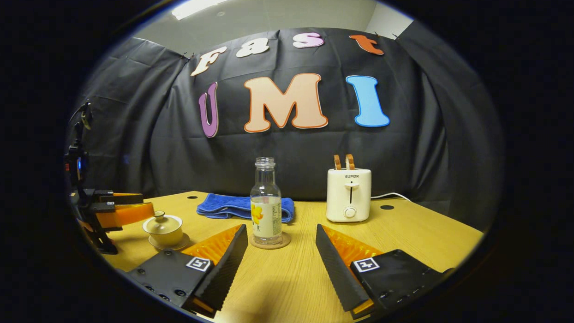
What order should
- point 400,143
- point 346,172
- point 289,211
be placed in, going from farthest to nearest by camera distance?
point 400,143
point 289,211
point 346,172

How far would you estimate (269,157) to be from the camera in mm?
636

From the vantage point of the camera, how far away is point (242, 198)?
21.76 inches

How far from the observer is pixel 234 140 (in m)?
0.666

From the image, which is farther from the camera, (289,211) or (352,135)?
(352,135)

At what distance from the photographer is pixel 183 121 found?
726 mm

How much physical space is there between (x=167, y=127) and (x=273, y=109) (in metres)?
0.731

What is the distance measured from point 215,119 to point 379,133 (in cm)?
74.8

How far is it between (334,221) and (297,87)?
0.626 meters

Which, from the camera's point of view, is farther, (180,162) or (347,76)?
(180,162)

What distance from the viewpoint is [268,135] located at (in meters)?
0.630

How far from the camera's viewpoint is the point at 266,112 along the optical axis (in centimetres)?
62.8

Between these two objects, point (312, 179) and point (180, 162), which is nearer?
point (312, 179)

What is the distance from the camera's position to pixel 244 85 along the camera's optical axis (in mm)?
645

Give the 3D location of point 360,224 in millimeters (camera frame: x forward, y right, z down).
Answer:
(338, 206, 198)

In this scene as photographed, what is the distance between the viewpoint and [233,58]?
67.3cm

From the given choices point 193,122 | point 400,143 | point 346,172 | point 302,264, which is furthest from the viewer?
point 193,122

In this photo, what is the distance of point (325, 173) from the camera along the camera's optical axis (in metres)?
0.592

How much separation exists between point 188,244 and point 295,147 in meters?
0.540

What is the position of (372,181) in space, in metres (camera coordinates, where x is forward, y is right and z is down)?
(0.546, 0.366, 0.096)

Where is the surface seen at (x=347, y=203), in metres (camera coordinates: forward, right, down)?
(0.350, 0.160, 0.126)

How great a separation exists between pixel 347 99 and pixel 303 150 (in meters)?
0.328

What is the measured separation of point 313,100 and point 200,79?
2.593 ft
